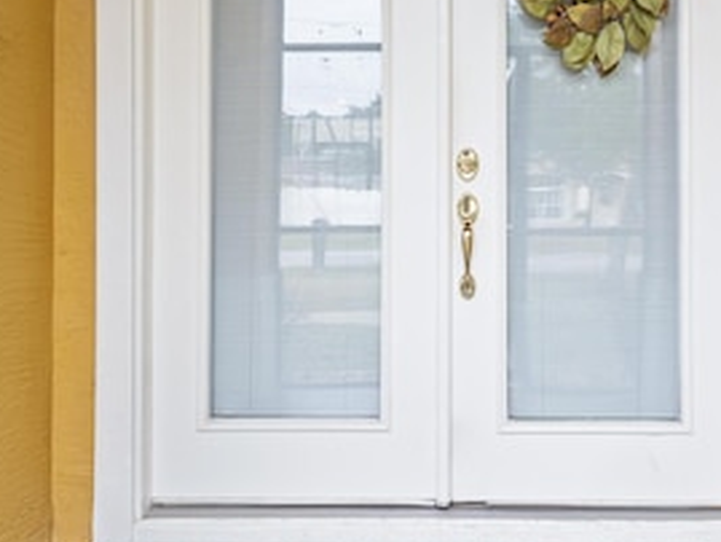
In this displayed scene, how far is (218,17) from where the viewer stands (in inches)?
93.5

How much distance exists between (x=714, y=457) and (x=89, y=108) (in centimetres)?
181

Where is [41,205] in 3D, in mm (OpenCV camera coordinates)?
(-770, -168, 2315)

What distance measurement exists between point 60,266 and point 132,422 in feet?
1.41

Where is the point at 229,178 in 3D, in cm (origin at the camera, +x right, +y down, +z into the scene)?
(-34, -25, 242)

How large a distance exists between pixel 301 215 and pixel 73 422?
76cm

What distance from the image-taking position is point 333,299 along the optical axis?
241 centimetres

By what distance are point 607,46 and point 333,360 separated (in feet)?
3.51

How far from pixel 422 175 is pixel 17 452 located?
116cm

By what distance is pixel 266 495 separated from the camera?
2451 mm

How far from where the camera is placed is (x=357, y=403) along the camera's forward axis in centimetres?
243

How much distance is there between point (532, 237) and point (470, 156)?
0.87 ft

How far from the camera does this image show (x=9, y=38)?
83.7 inches

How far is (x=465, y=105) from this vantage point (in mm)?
2296

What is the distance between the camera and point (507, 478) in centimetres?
237

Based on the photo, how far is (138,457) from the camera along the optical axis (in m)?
2.41

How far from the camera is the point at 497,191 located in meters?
2.31

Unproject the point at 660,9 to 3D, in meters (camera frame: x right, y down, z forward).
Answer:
(0.76, -0.66, 2.18)
